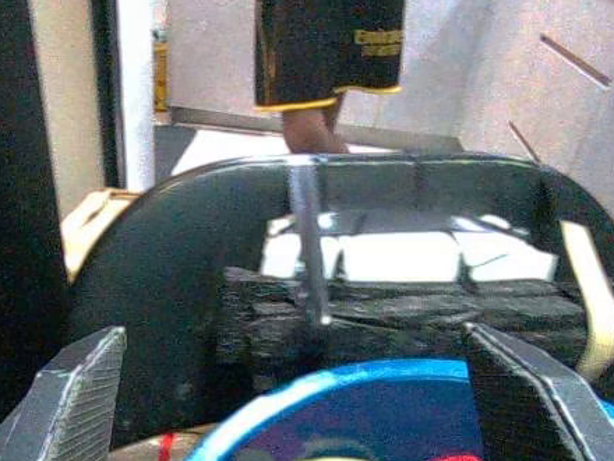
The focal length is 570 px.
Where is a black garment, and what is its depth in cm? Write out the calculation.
Position in the image: (348, 21)
Edge pixels: (256, 48), (401, 48)
Size in pixels = 401 − 256 = 145 px
Actual size ≈ 29.2 cm
Depth = focal length × actual size ÷ size in pixels = 570 × 29.2 ÷ 145 = 114.8 cm
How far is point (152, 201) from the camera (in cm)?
36.2
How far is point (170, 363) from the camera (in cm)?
36.8
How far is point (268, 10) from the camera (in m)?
1.075
